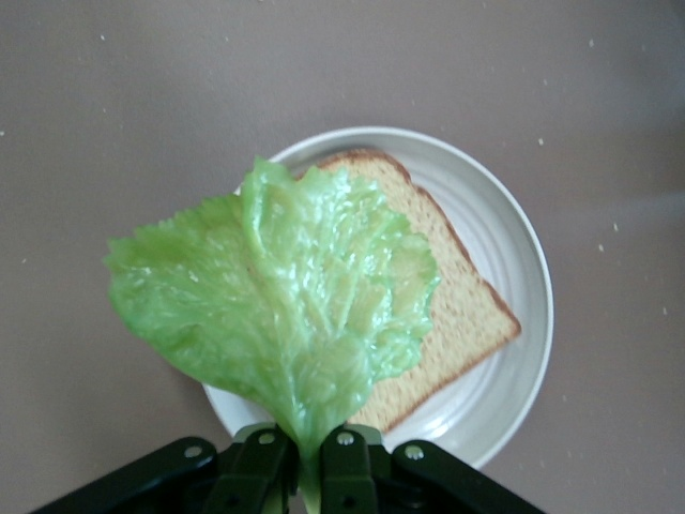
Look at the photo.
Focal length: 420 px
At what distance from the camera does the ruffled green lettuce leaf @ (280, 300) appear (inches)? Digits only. 4.6
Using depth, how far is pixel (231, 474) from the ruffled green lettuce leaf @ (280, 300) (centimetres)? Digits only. 4.5
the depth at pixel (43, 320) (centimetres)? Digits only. 21.3
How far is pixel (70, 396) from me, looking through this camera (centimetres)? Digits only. 21.2
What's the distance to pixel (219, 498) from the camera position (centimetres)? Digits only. 8.8
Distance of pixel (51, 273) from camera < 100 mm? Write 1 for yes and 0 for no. 0
